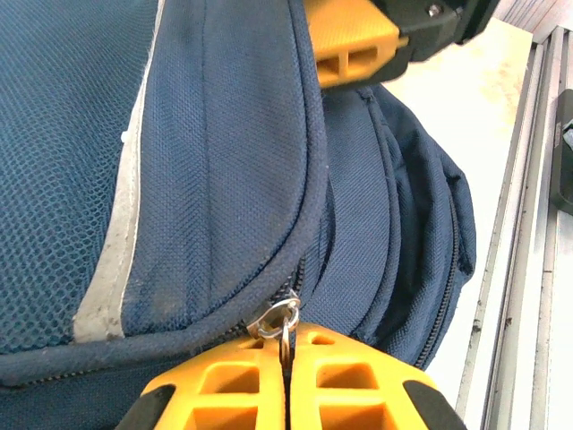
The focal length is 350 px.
| camera depth of pixel (132, 200) | 9 cm |
| pixel (543, 30) z-depth | 53 cm |
| depth to pixel (65, 240) | 8 cm |
